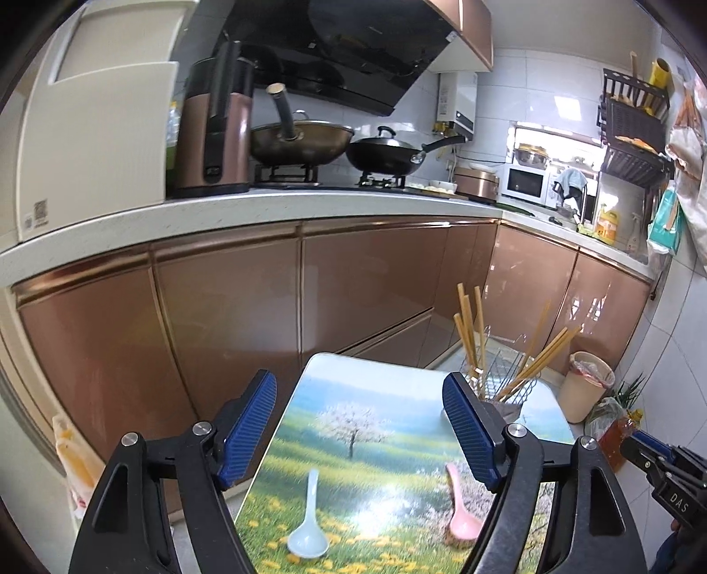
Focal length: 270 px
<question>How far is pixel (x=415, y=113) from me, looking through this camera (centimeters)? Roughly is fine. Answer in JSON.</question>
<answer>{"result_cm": 128}</answer>
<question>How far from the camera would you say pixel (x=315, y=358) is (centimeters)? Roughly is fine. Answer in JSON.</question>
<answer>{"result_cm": 58}</answer>
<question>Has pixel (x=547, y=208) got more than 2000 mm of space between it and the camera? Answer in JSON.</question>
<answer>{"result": false}</answer>
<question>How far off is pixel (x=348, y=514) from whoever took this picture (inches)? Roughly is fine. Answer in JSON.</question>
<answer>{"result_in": 11}</answer>
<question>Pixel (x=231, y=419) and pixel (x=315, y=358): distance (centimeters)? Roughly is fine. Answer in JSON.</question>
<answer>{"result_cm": 51}</answer>
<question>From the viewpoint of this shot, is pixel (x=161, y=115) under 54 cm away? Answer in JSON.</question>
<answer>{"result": true}</answer>
